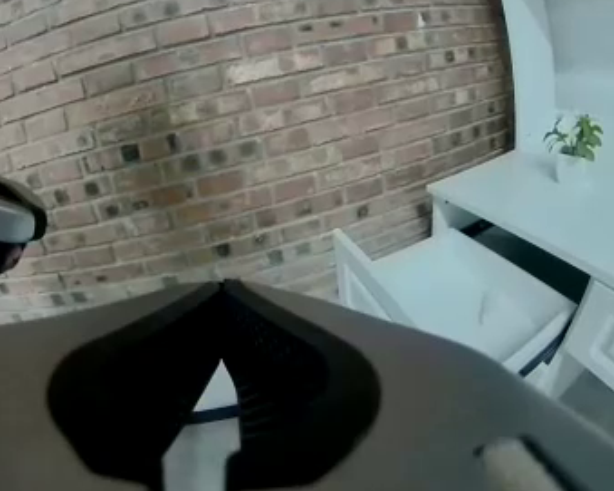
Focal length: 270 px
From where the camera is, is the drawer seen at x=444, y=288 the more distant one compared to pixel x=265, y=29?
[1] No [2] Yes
2
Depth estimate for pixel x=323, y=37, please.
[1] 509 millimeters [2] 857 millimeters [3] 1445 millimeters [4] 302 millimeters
1
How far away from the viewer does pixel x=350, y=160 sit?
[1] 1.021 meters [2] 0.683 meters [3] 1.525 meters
2
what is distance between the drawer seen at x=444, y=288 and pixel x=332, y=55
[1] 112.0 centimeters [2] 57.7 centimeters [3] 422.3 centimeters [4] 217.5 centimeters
2
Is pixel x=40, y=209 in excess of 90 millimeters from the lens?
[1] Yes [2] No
1
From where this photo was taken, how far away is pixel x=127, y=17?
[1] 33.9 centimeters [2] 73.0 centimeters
1
